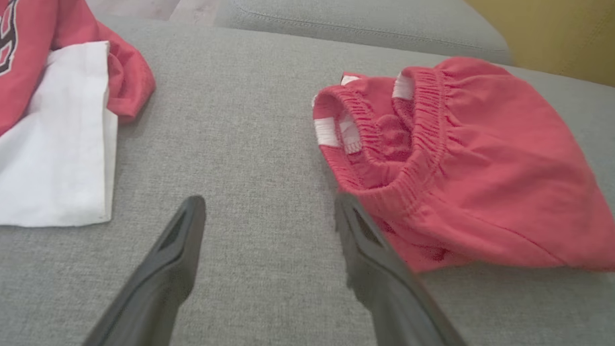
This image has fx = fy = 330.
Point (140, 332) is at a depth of 59 mm.
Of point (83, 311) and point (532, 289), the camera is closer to point (83, 311).
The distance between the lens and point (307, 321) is 149 mm.
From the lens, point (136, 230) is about 158 mm away.
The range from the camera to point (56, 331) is 123 mm.
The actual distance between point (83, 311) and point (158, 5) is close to 1535 mm.
